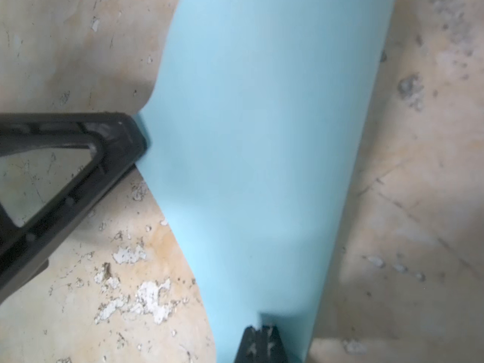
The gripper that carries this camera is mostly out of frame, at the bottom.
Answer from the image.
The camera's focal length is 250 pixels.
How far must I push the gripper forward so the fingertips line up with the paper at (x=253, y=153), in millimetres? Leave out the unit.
24
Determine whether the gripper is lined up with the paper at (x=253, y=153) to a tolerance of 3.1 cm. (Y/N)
N.
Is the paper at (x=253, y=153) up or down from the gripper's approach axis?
up
